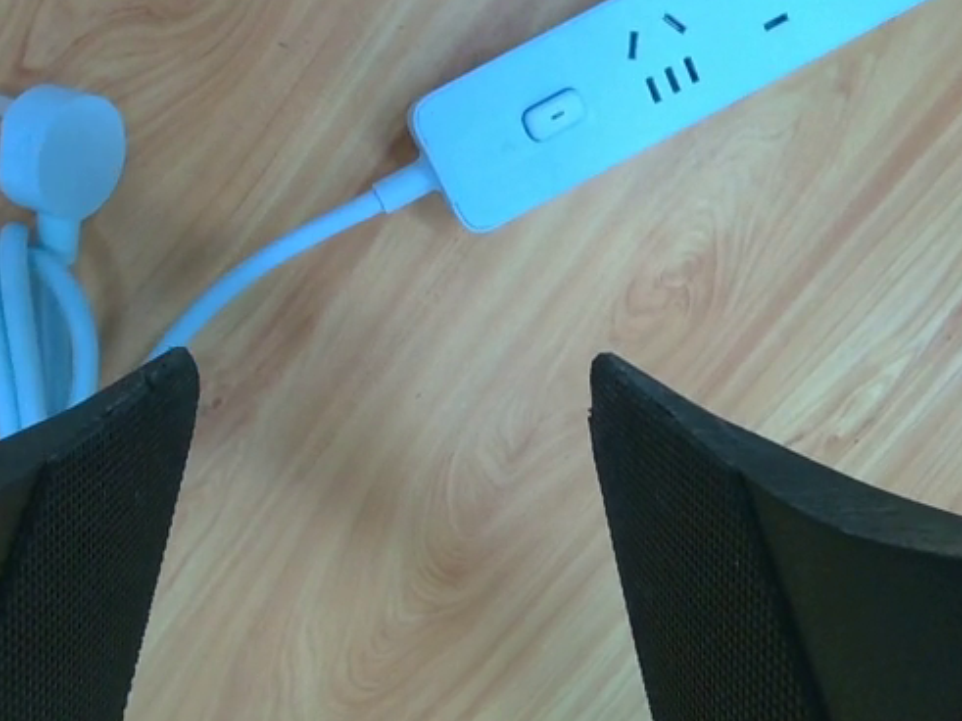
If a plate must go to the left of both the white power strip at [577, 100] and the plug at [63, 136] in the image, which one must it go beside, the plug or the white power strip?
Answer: the plug
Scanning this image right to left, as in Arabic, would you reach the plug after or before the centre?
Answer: after
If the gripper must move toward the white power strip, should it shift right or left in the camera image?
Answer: right
